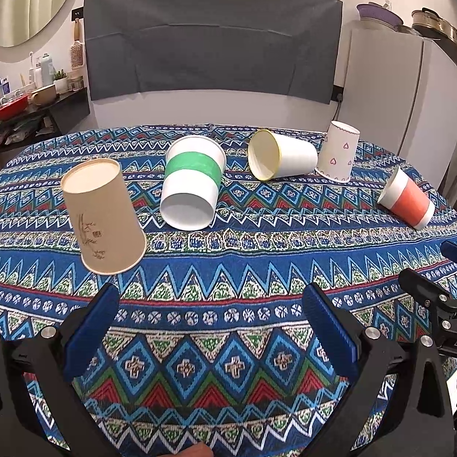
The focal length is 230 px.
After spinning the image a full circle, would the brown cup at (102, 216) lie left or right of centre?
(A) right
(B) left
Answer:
(B)
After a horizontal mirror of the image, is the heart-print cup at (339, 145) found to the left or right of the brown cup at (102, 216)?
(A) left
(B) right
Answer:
(A)
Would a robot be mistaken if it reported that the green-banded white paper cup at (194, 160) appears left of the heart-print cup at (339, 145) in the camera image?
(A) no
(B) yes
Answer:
(A)
